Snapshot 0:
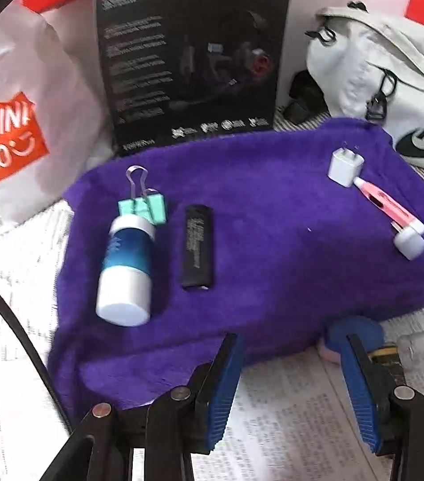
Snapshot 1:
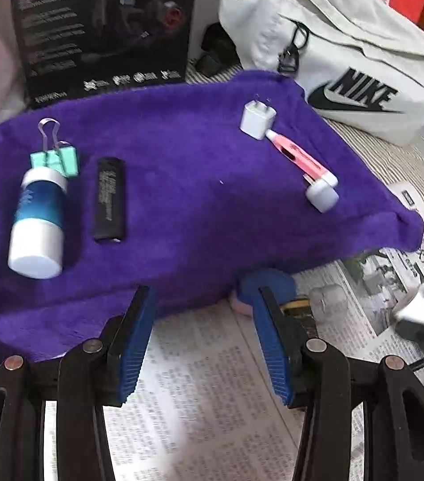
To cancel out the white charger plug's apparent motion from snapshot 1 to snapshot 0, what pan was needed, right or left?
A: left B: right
B
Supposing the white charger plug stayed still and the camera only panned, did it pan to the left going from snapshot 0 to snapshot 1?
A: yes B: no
B
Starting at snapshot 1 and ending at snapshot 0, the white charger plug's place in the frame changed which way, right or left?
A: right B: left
A
